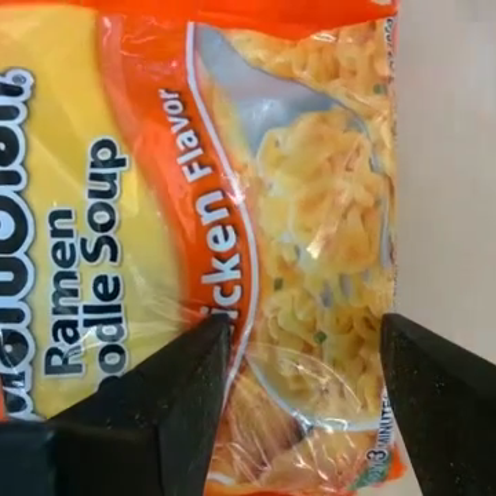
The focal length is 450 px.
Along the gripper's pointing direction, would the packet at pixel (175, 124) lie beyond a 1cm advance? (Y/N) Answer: Y.
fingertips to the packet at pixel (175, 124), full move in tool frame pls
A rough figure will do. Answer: 3cm left, 5cm up, 2cm forward.
